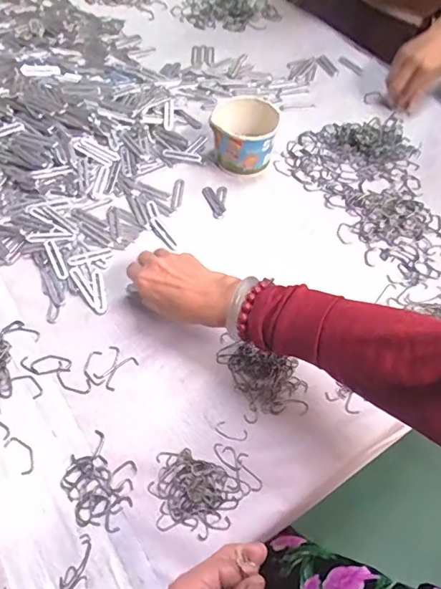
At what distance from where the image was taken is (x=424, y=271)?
0.604m

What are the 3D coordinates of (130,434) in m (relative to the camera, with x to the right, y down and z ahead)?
(-0.088, 0.138, 0.464)

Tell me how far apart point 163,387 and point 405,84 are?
60.8cm

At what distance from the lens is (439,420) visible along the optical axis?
0.352m

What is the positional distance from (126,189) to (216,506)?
421mm

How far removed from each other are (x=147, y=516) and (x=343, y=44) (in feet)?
2.751

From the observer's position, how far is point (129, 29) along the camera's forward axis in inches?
34.93

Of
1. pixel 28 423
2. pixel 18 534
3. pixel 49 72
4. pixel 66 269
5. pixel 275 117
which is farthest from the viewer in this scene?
pixel 49 72

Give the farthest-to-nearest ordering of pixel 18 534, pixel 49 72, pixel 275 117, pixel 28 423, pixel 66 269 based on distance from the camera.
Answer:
pixel 49 72, pixel 275 117, pixel 66 269, pixel 28 423, pixel 18 534

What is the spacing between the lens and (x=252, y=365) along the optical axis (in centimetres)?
50.9

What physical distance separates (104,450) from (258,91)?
625 mm

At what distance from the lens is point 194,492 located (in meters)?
0.435

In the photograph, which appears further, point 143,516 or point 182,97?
point 182,97

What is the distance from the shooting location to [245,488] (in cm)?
44.2

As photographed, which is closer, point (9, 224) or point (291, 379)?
point (291, 379)

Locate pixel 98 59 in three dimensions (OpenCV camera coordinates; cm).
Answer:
(-21.3, -40.9, 82.4)

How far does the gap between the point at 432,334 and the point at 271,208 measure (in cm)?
35.4

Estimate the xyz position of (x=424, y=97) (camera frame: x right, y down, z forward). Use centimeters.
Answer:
(34.7, -33.5, 80.5)

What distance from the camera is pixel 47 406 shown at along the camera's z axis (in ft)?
1.563

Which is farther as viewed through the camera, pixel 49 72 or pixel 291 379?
pixel 49 72

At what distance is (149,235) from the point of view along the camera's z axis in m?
0.608

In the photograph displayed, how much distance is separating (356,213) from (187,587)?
1.753 ft

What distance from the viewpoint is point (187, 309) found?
1.502 feet
